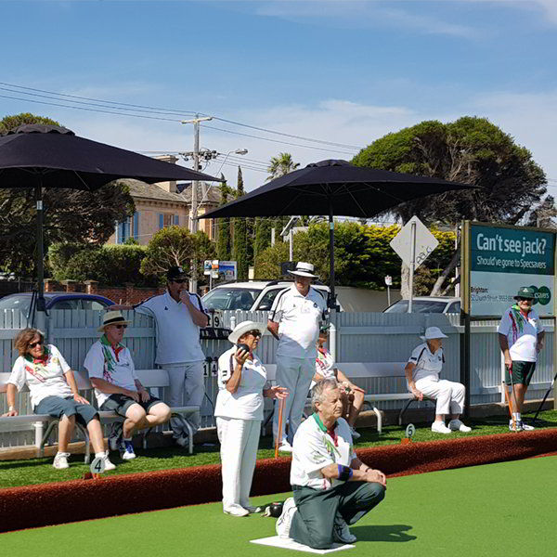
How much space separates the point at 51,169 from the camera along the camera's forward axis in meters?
9.61

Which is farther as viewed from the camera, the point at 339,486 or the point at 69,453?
the point at 69,453

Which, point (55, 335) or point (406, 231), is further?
point (406, 231)

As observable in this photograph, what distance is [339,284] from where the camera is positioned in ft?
169

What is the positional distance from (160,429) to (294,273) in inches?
80.0

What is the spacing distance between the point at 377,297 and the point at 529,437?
41.3m

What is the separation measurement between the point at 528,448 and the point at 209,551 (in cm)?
579

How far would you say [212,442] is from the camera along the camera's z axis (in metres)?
10.6

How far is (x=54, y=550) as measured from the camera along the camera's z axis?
6.42 m

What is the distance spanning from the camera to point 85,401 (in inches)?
349

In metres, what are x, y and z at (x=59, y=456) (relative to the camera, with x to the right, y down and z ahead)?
(-1.80, 1.47, 8.54)

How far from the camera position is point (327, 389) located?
6.52 metres

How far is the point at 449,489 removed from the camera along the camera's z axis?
9.02 metres

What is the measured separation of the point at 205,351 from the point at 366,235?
41.1 metres

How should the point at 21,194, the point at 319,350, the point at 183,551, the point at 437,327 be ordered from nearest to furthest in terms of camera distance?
the point at 183,551
the point at 319,350
the point at 437,327
the point at 21,194

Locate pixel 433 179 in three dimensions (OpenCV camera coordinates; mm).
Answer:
(1753, -1121, 11734)

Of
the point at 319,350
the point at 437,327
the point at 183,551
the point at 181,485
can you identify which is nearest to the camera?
the point at 183,551

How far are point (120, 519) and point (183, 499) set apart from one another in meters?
0.68

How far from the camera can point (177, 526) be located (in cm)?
723

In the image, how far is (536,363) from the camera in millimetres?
13945

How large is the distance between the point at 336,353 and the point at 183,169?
343cm

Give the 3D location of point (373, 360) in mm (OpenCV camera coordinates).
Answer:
(1154, 996, 12547)

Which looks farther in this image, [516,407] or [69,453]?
[516,407]
